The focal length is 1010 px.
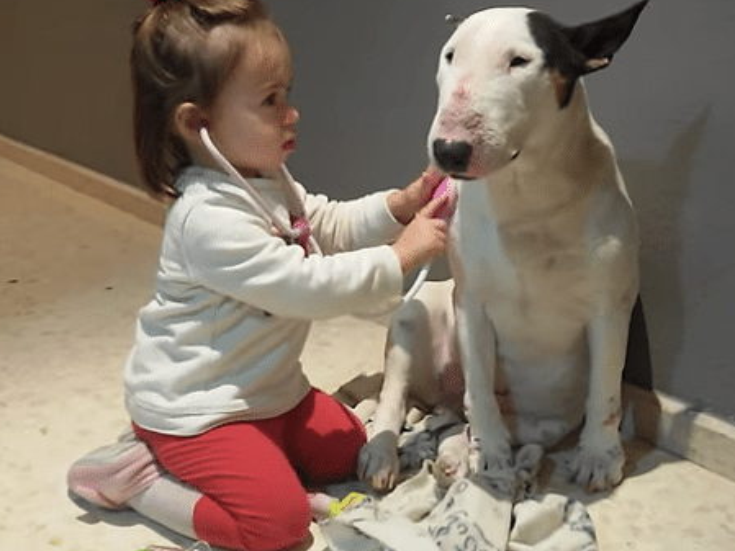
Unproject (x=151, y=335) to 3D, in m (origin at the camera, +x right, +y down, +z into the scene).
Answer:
(-0.25, 0.07, 1.19)

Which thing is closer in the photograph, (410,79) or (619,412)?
(619,412)

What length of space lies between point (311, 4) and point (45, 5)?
1.15m

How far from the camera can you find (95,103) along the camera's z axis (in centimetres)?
247

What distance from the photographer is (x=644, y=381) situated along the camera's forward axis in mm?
1326

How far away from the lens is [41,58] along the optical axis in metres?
2.68

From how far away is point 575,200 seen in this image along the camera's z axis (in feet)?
3.71

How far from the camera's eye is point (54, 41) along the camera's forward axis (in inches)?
102

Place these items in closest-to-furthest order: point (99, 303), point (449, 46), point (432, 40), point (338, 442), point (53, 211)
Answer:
point (449, 46) → point (338, 442) → point (432, 40) → point (99, 303) → point (53, 211)

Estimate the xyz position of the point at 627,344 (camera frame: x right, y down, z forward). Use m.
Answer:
(0.34, 0.09, 1.32)

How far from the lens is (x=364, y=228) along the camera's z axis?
131 centimetres

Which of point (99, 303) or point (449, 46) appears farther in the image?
point (99, 303)

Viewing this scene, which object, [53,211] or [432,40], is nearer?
[432,40]

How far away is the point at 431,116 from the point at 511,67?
537mm

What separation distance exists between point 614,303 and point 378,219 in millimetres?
327

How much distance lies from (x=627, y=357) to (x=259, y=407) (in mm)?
502

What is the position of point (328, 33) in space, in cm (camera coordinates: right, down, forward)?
(-7, -41, 171)

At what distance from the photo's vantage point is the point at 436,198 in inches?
49.9

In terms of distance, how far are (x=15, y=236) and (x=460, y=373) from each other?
4.19ft

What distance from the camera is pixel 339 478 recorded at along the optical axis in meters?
1.25

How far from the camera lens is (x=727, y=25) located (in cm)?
112

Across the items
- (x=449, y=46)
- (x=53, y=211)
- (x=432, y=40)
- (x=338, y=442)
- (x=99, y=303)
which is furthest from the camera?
(x=53, y=211)

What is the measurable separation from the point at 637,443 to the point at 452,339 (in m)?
0.28
